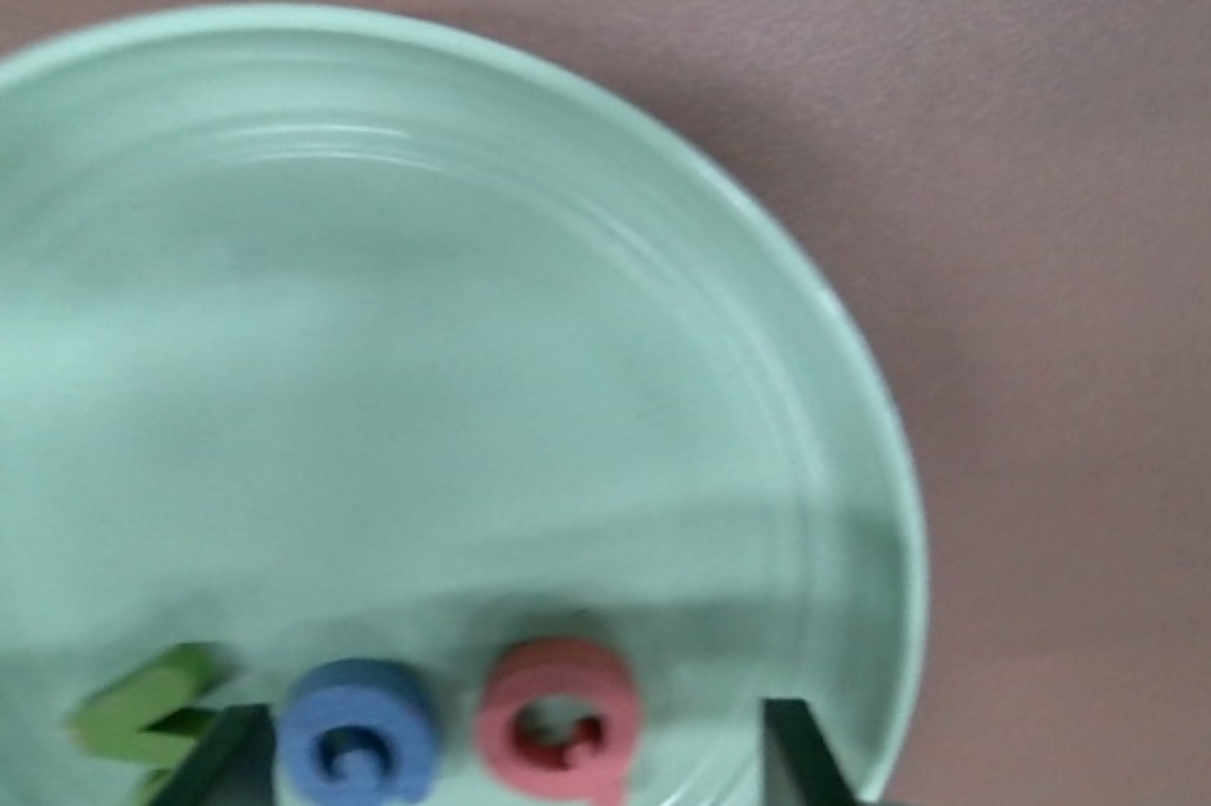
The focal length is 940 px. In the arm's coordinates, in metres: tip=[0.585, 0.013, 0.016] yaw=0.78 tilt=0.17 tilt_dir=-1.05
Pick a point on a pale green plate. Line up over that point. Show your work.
Pale green plate: at (290, 333)
Where the gripper would land: (522, 685)
Error right in the picture ≈ -0.040 m
Error up in the picture ≈ 0.066 m
Picture right, in the arm's axes = (cos(yaw), sin(yaw)) = (cos(0.78), sin(0.78)) = (0.711, 0.703)
Picture up, in the arm's axes = (-sin(yaw), cos(yaw)) = (-0.703, 0.711)
Move = error right × picture right + error up × picture up = -0.040 × (0.711, 0.703) + 0.066 × (-0.703, 0.711) = (-0.075, 0.019) m
New position = tip + move = (0.585, 0.013) + (-0.075, 0.019) = (0.510, 0.032) m
Distance to move = √((-0.075)² + 0.019²) = 0.077 m
Lined up before the move (within 0.02 m)? 0.077 ≥ 0.02, so no
